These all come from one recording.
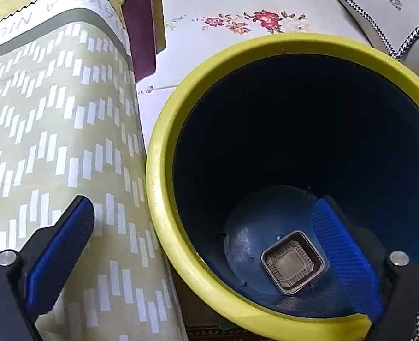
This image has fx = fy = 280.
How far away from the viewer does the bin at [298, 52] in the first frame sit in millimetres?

About 220 mm

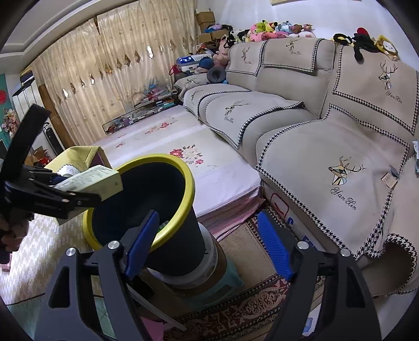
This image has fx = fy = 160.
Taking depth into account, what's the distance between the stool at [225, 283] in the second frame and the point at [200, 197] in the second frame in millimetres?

About 476 mm

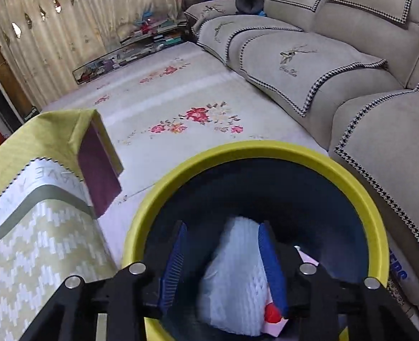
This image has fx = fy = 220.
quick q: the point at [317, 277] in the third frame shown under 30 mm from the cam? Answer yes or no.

No

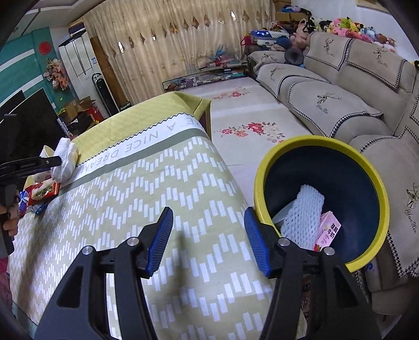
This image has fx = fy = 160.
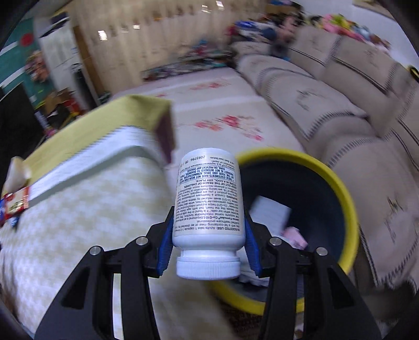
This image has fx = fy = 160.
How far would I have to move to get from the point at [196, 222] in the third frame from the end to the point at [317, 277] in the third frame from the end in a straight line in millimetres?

About 191 mm

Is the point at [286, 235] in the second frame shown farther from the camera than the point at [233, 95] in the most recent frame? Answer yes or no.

No

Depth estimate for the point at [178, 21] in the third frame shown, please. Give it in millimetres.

About 1987 mm

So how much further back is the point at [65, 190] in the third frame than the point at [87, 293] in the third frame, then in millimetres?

About 140 mm

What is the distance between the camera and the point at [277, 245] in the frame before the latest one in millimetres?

About 71 mm

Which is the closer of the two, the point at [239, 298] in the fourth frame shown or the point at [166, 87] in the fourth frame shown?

The point at [239, 298] in the fourth frame shown

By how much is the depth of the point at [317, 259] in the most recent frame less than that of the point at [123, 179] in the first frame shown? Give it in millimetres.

92 mm

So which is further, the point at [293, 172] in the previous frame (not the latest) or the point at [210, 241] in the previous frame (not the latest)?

The point at [293, 172] in the previous frame (not the latest)

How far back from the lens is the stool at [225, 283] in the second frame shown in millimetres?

About 456 mm

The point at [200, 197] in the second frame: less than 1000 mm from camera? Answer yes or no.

Yes

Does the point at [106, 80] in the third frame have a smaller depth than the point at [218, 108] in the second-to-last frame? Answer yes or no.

No

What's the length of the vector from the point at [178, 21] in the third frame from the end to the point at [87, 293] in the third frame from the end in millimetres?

About 2560 mm

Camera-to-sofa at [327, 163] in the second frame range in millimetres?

About 469 mm

